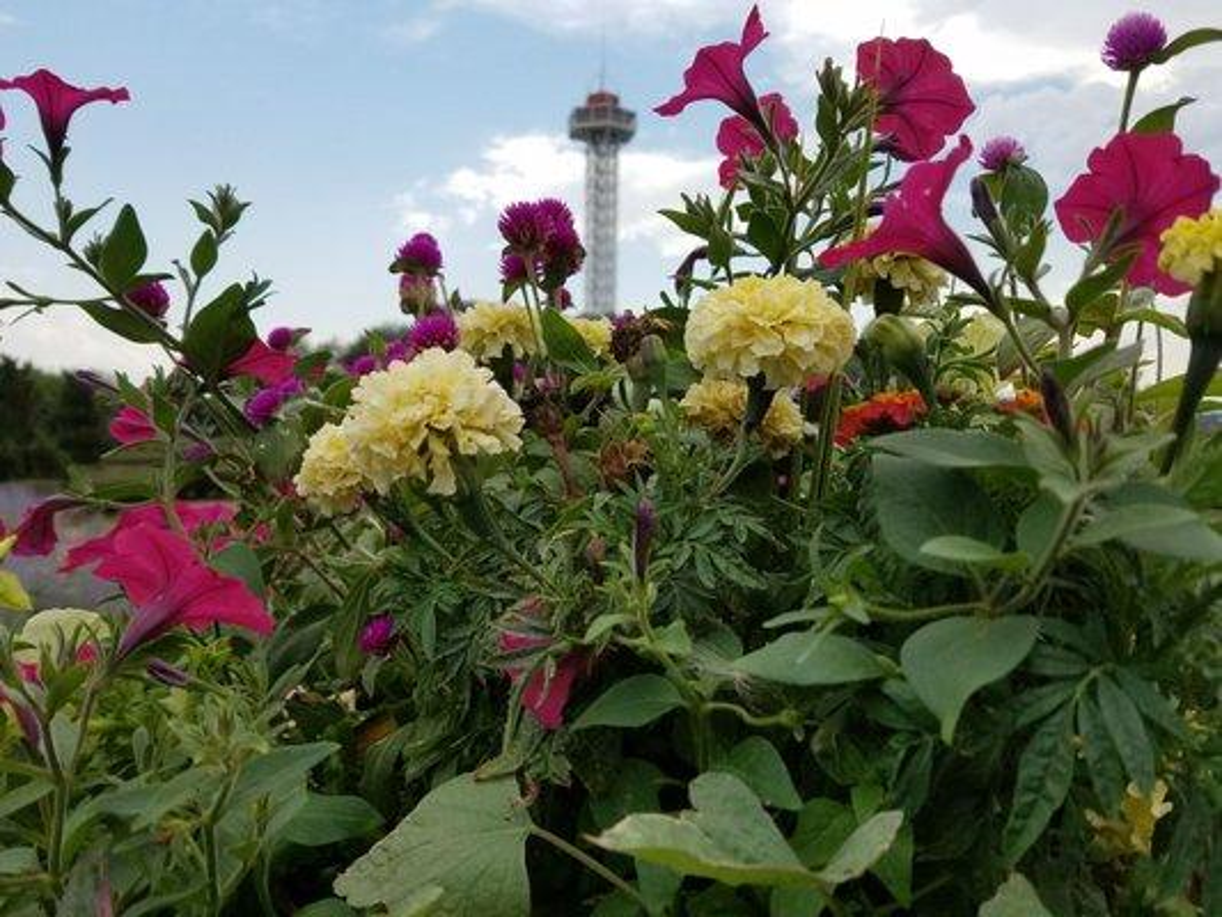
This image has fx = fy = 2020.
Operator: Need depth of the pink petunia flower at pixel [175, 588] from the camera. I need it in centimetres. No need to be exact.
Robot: Depth: 72 centimetres.
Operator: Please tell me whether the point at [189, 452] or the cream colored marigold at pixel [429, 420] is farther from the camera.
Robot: My answer is the point at [189, 452].
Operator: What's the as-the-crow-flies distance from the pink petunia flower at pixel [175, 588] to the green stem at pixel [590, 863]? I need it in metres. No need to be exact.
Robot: Looks like 0.18 metres.
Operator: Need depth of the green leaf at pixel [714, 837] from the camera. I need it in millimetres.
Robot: The green leaf at pixel [714, 837] sits about 649 millimetres away.
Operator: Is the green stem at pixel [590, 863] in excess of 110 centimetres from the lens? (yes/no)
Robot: No.
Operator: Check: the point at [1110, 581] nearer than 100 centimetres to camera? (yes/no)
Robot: Yes.
